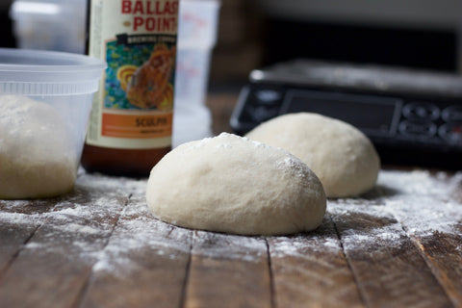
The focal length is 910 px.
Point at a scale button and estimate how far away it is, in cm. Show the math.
Location: (418, 128)
Opposite edges: (398, 127), (437, 129)
Size in the image = √((437 - 398)² + (129 - 127)²) = 39 px
Real size ≈ 2.9 cm
Distance = focal length · real size / size in the image = 910 · 2.9 / 39 = 67.7 cm
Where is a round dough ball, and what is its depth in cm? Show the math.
Location: (235, 189)
Opposite edges: (150, 179), (325, 200)
Size in the image = √((325 - 150)² + (200 - 179)²) = 176 px
Real size ≈ 9.7 cm
Distance = focal length · real size / size in the image = 910 · 9.7 / 176 = 50.2 cm
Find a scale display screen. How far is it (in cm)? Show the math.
Location: (348, 109)
Opposite edges: (284, 98), (398, 117)
Size in the image = √((398 - 284)² + (117 - 98)²) = 116 px
Real size ≈ 9.0 cm
Distance = focal length · real size / size in the image = 910 · 9.0 / 116 = 70.6 cm
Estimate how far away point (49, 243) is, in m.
0.470
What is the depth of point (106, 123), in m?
0.576
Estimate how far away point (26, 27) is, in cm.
73.3
